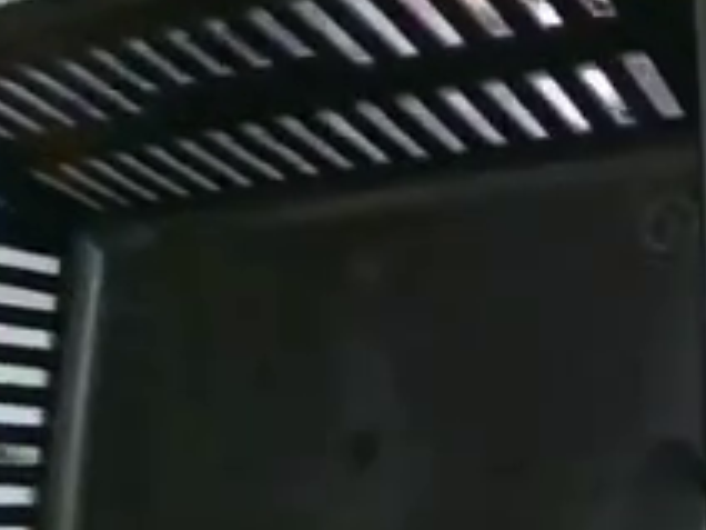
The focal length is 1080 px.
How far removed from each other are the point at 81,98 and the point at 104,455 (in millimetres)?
69

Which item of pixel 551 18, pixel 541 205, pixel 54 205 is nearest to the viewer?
pixel 551 18

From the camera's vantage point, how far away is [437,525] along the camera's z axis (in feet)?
0.56

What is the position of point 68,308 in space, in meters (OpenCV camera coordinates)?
(-0.055, 0.009, 0.233)

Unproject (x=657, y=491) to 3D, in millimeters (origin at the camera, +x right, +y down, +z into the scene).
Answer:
(25, 18, 85)

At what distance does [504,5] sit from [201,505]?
0.11m

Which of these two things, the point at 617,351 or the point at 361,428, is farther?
the point at 361,428

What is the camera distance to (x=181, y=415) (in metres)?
0.21

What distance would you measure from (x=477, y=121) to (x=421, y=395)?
4.5 cm

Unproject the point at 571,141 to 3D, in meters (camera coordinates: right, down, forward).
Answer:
(0.035, -0.019, 0.169)

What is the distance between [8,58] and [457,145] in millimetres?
71

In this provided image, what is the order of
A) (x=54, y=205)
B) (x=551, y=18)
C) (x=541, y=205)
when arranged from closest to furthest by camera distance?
(x=551, y=18) < (x=541, y=205) < (x=54, y=205)

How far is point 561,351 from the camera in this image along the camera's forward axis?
0.541 ft

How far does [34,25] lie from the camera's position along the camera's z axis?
17.5 cm

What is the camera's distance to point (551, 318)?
168 millimetres

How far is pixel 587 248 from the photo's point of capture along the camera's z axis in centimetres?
16.7

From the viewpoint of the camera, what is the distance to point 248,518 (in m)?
0.19

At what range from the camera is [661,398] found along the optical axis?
15.2 cm

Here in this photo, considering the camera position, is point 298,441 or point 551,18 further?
point 298,441

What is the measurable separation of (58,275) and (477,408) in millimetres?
100

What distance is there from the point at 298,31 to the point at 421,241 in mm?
43

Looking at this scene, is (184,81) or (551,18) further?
(184,81)

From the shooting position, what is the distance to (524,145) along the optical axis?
0.568 ft
